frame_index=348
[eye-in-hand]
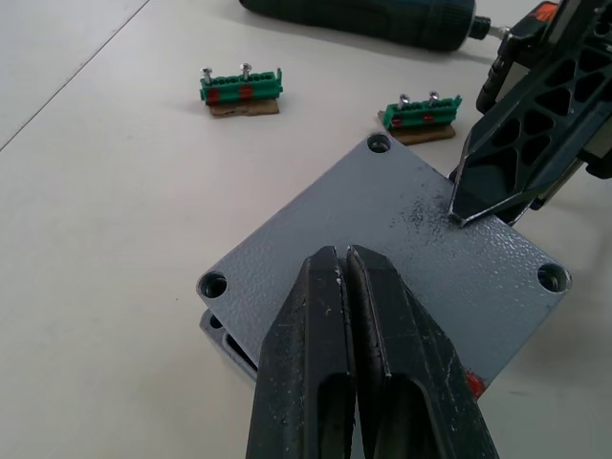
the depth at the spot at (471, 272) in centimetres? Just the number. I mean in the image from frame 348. 10.5
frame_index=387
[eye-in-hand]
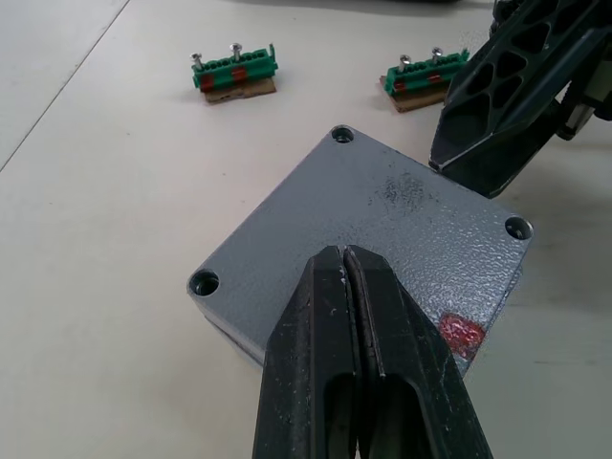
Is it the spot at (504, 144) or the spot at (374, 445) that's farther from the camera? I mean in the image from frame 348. spot at (504, 144)
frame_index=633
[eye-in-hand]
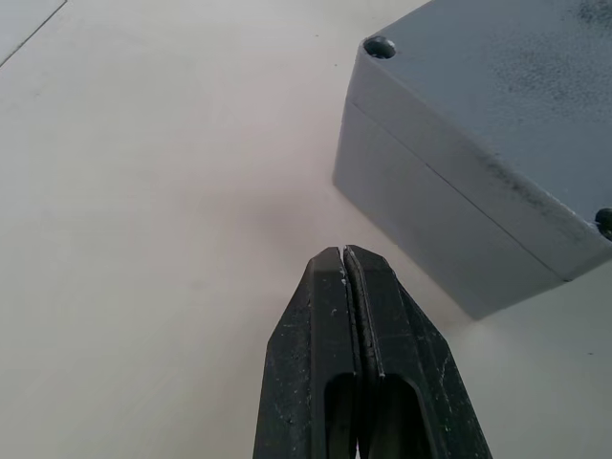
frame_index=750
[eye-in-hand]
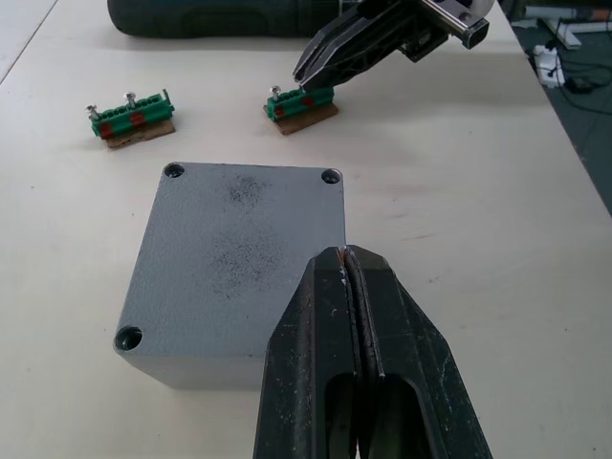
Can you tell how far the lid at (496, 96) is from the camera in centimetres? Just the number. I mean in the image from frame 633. 8.9
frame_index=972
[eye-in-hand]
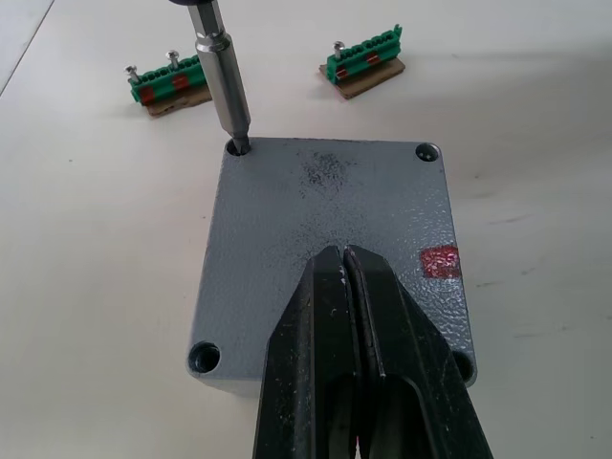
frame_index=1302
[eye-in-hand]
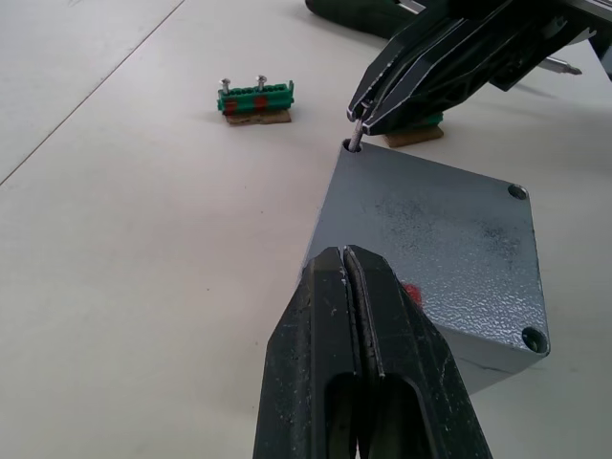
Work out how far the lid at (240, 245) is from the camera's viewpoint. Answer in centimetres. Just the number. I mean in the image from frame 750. 12.7
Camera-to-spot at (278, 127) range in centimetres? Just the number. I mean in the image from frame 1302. 25.1
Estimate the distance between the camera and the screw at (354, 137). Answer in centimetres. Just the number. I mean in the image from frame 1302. 14.2
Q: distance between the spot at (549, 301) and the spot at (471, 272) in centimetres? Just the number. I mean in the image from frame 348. 2.1
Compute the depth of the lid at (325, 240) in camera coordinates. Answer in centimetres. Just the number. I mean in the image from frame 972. 10.5
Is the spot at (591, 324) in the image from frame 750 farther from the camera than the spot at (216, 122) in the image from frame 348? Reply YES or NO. NO
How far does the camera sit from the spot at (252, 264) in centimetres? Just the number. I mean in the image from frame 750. 12.3
